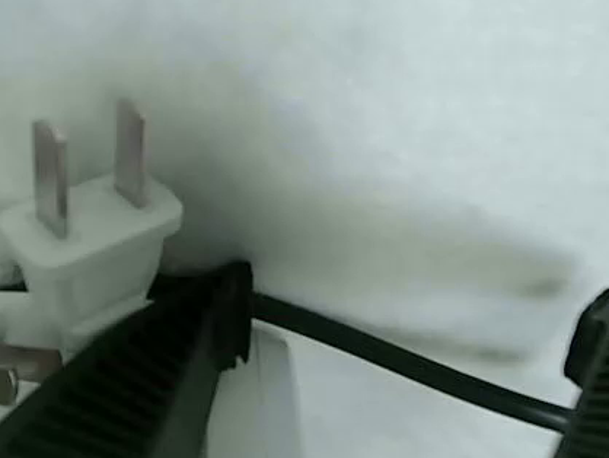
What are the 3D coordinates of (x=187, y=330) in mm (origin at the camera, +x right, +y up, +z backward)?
(-19, -16, -104)

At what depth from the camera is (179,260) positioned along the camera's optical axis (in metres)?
0.13

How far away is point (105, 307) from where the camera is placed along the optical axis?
0.10m

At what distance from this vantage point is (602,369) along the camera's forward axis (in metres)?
0.10

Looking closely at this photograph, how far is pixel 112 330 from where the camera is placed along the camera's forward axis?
0.316 feet

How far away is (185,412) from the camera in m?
0.10

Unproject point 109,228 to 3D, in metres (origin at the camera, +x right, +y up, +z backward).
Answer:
(-0.027, 0.000, -0.089)

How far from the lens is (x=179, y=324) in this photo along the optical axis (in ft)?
0.34

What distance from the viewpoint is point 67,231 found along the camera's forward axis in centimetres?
8.8

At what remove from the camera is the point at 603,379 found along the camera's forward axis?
0.10 metres

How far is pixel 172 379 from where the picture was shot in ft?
0.31

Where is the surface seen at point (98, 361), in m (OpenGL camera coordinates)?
(-0.029, -0.018, -0.091)
